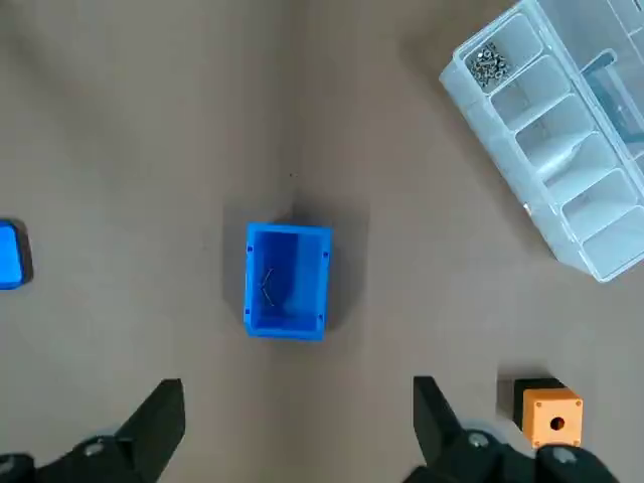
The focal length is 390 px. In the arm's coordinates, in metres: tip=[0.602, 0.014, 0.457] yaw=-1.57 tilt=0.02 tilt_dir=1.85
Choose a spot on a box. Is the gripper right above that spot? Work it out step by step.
Box: pixel (251, 292)
Going straight down, the gripper lands at: (324, 249)
Offset right in the picture ≈ -0.101 m
Offset up in the picture ≈ -0.058 m
Picture right, in the arm's axes = (cos(yaw), sin(yaw)) = (cos(-1.57), sin(-1.57)) = (0.001, -1.000)
Picture up, in the arm's axes = (-sin(yaw), cos(yaw)) = (1.000, 0.001)
Move = offset right * picture right + offset up * picture up = -0.101 * (0.001, -1.000) + (-0.058) * (1.000, 0.001) = (-0.058, 0.101) m
Goal = tip + move = (0.602, 0.014) + (-0.058, 0.101) = (0.544, 0.115) m
Length of the move = sqrt((-0.058)^2 + 0.101^2) = 0.116 m
Lined up (within 0.02 m)? 0.116 >= 0.02, so no
